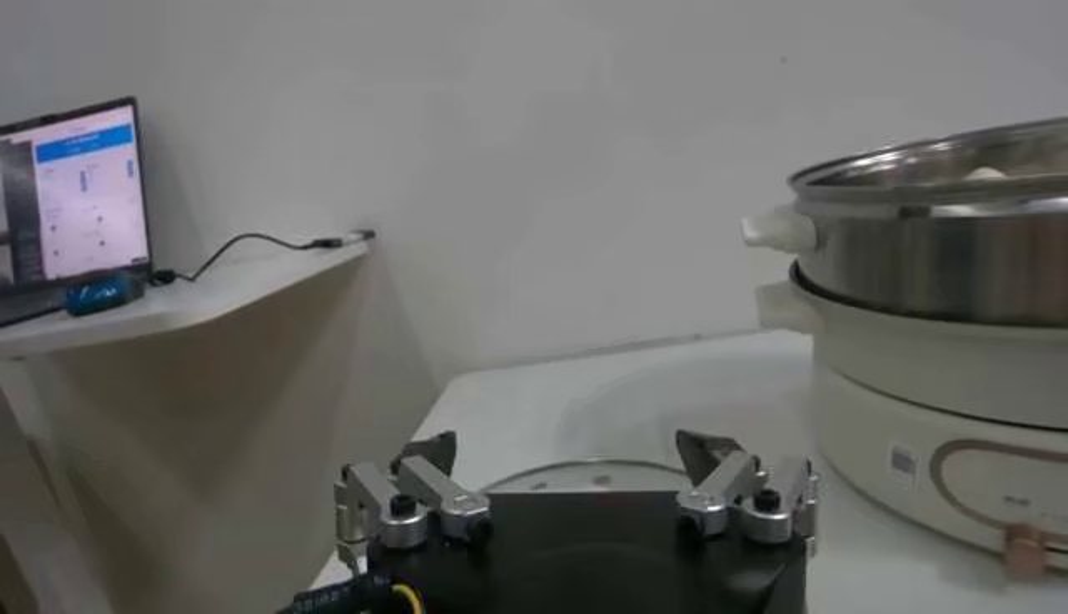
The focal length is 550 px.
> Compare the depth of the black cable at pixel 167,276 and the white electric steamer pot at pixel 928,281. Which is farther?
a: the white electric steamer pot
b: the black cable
b
